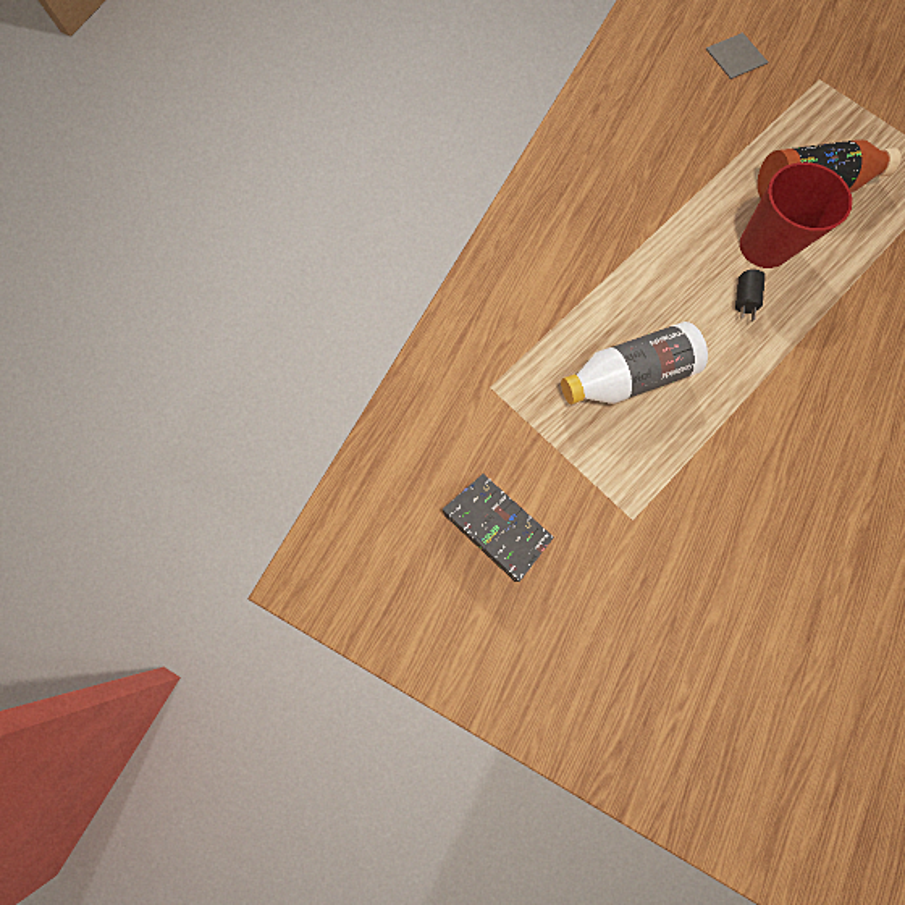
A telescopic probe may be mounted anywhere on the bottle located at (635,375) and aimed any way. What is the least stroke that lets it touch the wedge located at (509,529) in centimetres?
12 cm
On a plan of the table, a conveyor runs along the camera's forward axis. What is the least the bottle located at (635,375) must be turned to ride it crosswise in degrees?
20°
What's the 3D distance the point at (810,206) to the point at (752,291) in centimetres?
12 cm
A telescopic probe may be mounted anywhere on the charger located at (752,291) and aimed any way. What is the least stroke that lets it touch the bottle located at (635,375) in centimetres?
8 cm
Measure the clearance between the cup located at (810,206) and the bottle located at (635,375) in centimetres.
14 cm
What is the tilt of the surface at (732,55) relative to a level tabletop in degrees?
0°
